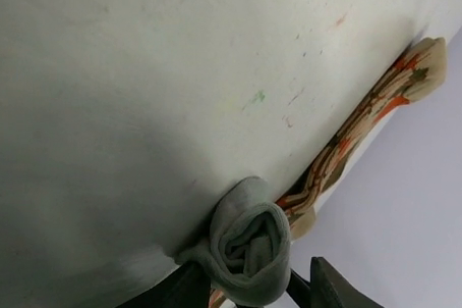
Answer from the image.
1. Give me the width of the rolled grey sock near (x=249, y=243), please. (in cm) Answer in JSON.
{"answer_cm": 3.5}
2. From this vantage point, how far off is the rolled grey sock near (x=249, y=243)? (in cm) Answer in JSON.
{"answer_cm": 14.3}
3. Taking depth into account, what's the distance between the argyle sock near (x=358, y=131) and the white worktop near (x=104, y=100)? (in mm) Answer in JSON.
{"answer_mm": 228}
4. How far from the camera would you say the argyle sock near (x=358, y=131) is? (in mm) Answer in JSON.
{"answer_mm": 270}
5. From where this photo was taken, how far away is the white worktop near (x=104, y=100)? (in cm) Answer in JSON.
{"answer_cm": 6.1}
